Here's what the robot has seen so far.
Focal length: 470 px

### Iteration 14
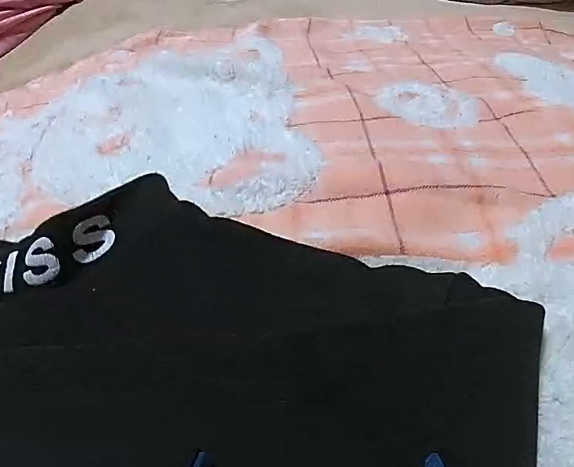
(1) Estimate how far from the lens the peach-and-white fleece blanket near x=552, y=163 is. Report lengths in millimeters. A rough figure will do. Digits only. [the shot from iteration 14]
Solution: 212
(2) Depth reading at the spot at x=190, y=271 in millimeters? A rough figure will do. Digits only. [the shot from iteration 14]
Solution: 155

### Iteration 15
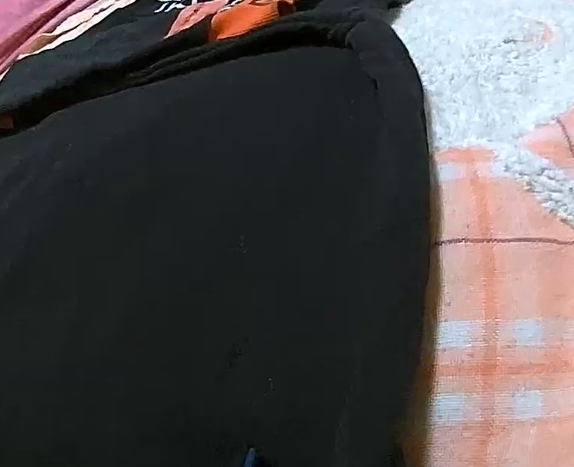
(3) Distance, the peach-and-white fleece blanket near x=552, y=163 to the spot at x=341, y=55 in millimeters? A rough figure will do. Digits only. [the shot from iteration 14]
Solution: 196
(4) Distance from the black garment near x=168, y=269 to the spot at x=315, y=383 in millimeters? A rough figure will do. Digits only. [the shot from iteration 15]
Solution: 64
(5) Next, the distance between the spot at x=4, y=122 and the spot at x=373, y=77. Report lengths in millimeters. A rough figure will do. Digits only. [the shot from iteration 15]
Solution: 298
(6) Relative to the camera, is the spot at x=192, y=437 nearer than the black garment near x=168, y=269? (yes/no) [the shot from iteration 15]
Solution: Yes.
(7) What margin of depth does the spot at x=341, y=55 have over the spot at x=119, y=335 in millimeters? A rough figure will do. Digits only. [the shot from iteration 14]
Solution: 213
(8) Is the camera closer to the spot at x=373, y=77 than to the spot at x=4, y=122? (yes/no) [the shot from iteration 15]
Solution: Yes.
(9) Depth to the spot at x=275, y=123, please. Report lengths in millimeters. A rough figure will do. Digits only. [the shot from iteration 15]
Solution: 187
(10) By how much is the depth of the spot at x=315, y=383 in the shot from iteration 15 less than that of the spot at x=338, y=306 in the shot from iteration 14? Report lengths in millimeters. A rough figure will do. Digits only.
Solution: 28
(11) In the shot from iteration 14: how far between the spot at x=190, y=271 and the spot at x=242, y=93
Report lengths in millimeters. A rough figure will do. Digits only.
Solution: 180
